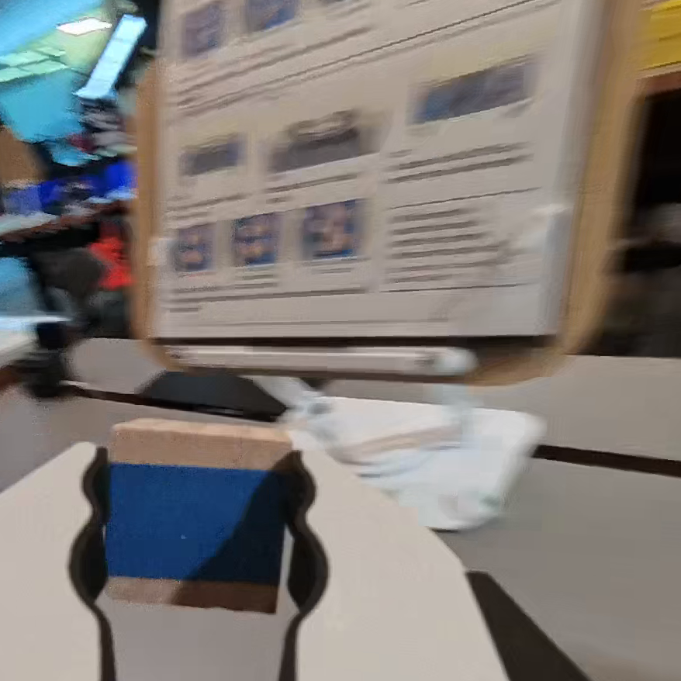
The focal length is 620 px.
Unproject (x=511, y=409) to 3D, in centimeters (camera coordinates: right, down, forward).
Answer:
(14.2, 7.0, 59.9)

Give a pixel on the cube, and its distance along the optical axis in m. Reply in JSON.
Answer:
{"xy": [193, 521], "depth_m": 0.121}

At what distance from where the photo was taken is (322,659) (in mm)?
73

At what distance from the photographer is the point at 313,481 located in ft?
0.38

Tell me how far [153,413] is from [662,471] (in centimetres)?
49.9

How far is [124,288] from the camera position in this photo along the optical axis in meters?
4.24

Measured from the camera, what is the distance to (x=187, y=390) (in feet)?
2.50

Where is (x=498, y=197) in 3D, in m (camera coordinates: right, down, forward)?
(0.075, -0.068, 0.385)

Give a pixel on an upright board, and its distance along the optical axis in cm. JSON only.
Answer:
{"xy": [385, 48], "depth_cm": 42.1}

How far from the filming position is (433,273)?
0.40m

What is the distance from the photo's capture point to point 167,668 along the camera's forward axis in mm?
356

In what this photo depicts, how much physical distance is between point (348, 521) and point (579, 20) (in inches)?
13.23

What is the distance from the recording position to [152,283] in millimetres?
507

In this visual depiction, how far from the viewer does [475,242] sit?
389 mm
